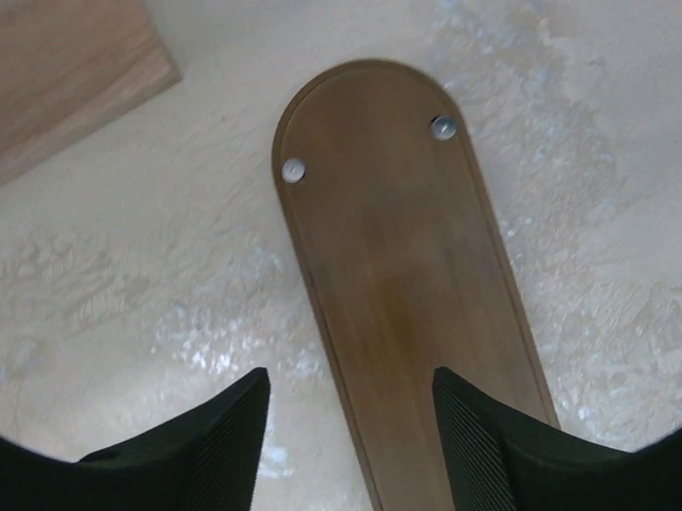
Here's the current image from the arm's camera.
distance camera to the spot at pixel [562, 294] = 0.247 m
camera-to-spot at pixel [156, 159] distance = 0.274 m
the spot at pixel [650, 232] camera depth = 0.242 m
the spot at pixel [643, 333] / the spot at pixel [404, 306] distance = 0.133 m
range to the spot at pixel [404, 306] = 0.230 m
